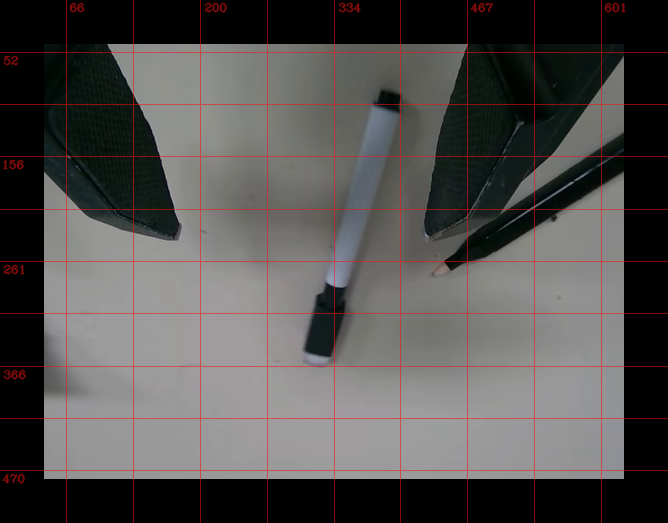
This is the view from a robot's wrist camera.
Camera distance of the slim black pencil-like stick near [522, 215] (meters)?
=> 0.138
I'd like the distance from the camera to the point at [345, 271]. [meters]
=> 0.146
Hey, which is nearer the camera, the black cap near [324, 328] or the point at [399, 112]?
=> point at [399, 112]
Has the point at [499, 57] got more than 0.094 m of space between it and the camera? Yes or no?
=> no
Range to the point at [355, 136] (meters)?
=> 0.124
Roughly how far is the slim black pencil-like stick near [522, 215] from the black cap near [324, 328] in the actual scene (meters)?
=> 0.093
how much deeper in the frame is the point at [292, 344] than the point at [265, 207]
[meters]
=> 0.033
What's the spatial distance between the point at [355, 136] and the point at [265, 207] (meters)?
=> 0.041
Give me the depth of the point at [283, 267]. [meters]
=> 0.147
